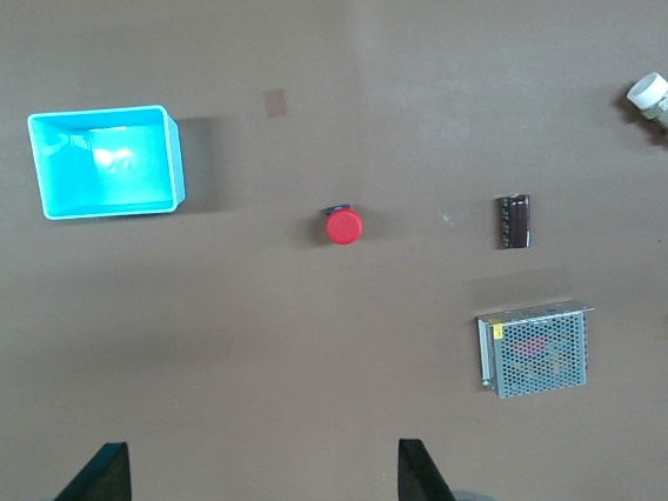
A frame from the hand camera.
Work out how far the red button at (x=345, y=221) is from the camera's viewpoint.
Roughly 48.7 centimetres from the viewpoint.
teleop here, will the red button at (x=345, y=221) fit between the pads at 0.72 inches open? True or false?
false
